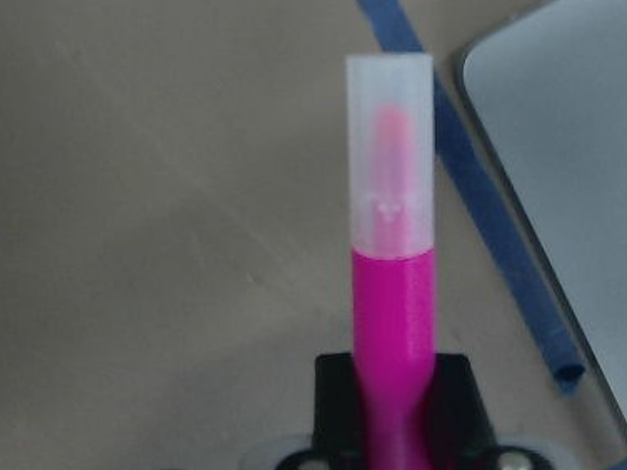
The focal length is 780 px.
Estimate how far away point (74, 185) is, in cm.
19.0
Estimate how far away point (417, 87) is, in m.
0.139
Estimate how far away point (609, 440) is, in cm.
23.2
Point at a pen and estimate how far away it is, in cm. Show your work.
Position in the image: (391, 109)
Endpoints: (352, 288), (432, 287)
Size in the image = sqrt((432 - 352)**2 + (288 - 287)**2) = 80 px
Physical size ~ 1.5 cm
Depth = focal length * physical size / size in the image = 780 * 1.5 / 80 = 14.6 cm
